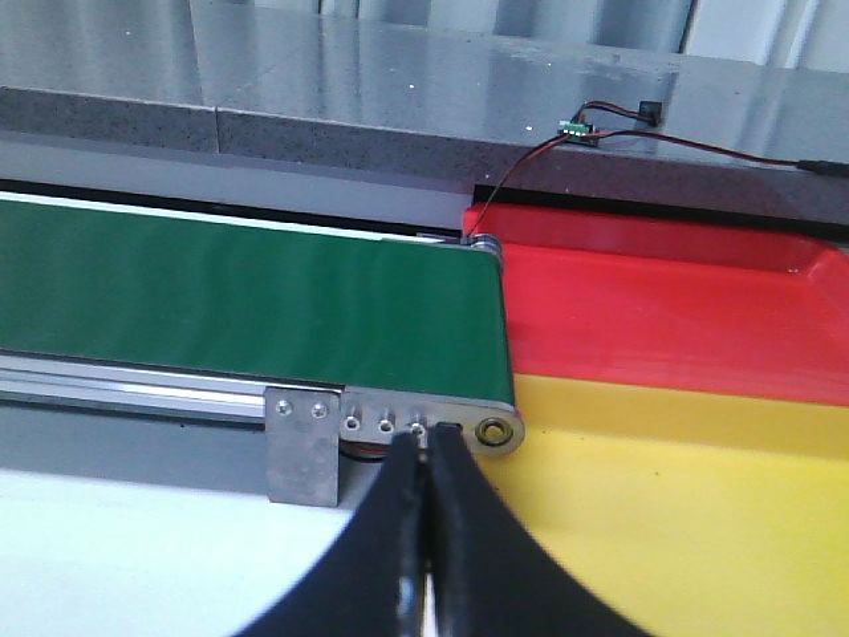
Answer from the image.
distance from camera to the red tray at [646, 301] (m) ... 0.519
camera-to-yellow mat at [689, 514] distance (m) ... 0.330
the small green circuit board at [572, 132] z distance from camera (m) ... 0.549
